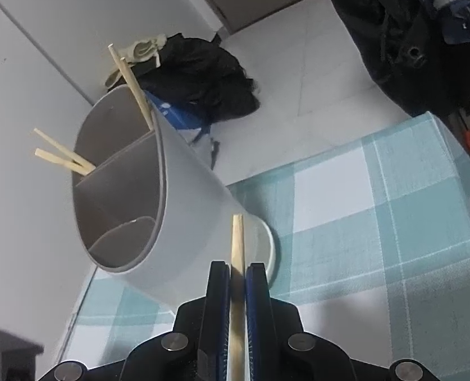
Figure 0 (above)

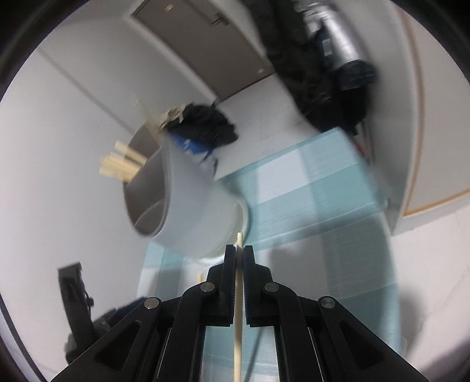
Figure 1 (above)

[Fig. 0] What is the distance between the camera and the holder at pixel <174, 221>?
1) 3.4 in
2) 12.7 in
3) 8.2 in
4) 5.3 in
3)
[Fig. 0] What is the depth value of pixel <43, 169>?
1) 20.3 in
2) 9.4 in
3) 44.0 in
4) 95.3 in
3)
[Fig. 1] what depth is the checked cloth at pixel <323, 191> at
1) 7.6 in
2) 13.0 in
1)
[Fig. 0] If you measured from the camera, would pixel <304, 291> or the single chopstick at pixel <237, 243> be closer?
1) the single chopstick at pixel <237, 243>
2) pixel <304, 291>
1)
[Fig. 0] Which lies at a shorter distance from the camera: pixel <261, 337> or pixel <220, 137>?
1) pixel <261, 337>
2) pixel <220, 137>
1)
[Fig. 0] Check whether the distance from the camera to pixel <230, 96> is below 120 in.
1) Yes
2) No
1)
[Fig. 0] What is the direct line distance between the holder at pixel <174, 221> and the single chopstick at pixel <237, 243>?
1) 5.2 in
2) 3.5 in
2)
